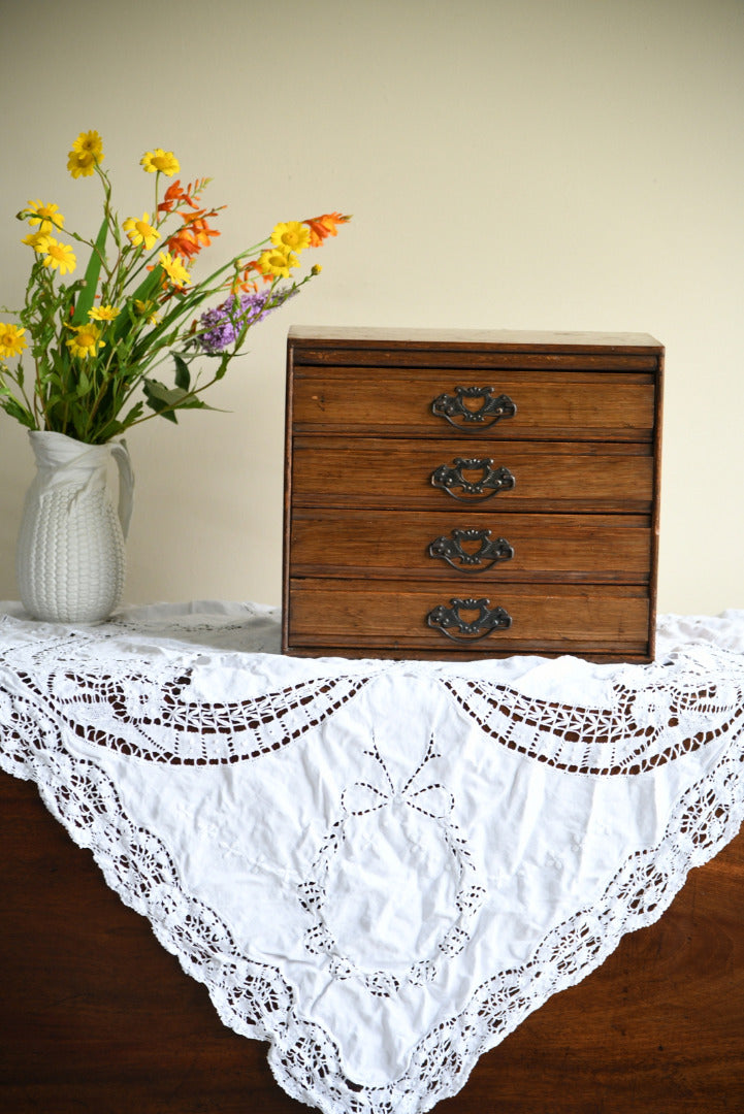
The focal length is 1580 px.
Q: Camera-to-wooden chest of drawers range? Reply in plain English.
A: It's about 1.46 m away.
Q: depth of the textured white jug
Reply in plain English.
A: The depth is 1.54 m.
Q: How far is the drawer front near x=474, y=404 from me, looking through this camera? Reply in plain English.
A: Somewhere near 1.45 m.
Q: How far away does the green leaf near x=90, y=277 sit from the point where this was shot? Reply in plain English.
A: 1.53 m.
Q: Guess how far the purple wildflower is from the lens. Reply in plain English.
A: 1.54 m.
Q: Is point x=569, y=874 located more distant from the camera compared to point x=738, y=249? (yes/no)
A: no
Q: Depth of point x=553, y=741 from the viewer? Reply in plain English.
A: 1.40 m or so.
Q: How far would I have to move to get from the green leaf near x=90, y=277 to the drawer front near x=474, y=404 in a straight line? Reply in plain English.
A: roughly 0.40 m
